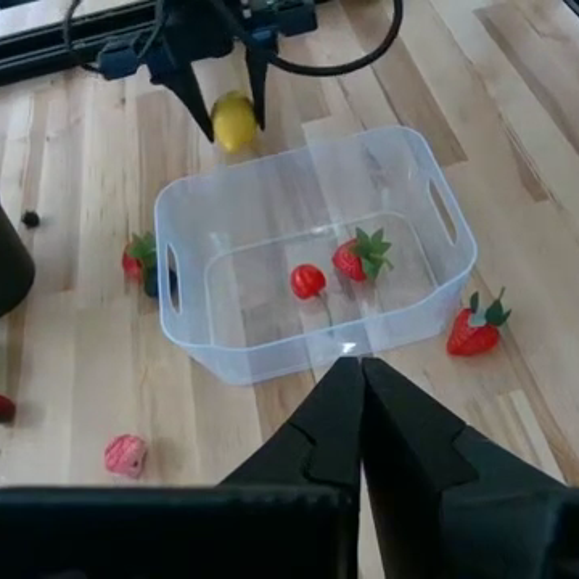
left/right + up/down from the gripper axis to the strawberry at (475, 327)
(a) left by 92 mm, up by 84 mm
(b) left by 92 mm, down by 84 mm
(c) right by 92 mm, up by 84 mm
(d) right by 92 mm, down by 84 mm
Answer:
(d) right by 92 mm, down by 84 mm
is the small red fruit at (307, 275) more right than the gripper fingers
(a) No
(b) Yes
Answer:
(a) No
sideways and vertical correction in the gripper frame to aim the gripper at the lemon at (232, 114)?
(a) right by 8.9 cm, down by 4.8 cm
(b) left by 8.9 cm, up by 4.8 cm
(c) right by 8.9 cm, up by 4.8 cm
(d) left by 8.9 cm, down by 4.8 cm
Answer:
(b) left by 8.9 cm, up by 4.8 cm
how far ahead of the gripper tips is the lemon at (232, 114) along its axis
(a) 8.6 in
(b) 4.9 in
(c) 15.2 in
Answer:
(c) 15.2 in
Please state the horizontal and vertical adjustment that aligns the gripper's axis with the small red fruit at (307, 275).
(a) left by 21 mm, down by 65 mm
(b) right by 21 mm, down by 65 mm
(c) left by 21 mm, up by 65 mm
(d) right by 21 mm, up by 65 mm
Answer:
(a) left by 21 mm, down by 65 mm
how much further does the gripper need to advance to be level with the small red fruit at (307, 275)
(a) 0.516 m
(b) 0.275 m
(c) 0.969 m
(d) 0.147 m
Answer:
(b) 0.275 m
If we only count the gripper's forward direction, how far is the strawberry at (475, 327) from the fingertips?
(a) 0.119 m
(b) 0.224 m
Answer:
(b) 0.224 m
